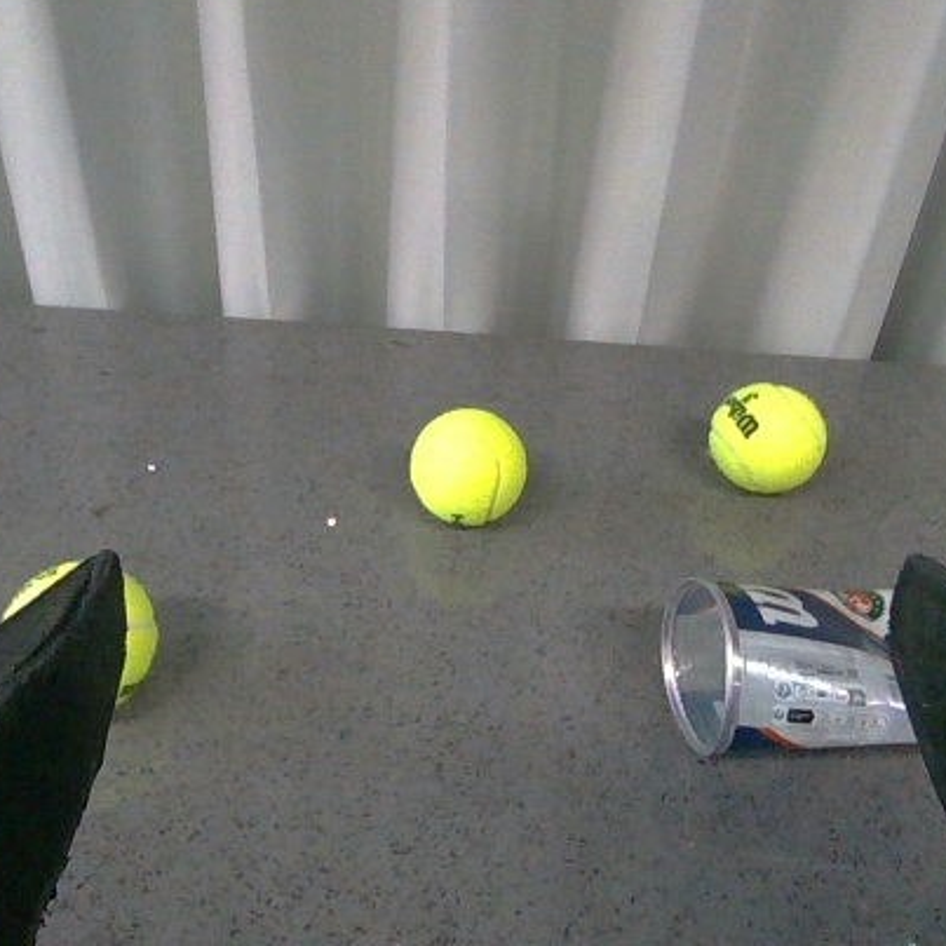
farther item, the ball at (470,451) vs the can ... the ball
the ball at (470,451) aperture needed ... 66 mm
